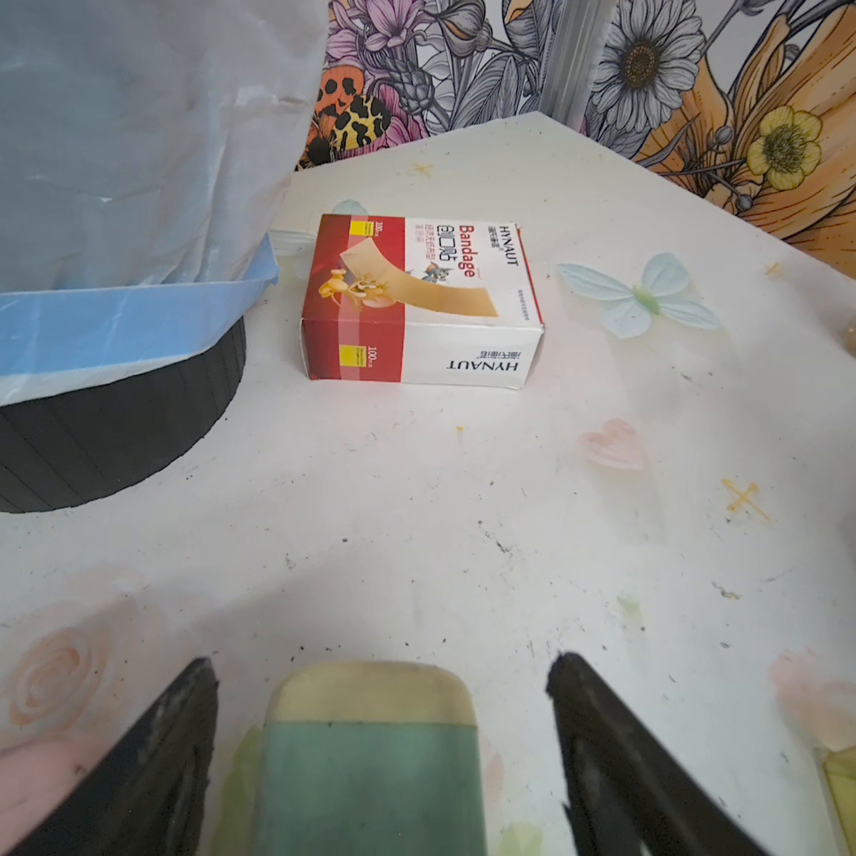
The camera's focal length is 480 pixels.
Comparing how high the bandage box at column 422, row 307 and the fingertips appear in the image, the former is higher.
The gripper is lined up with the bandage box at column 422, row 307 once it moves 1.8 centimetres right and 1.7 centimetres up.
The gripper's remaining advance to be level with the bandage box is 20.2 centimetres.
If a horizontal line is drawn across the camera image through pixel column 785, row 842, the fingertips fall above it.
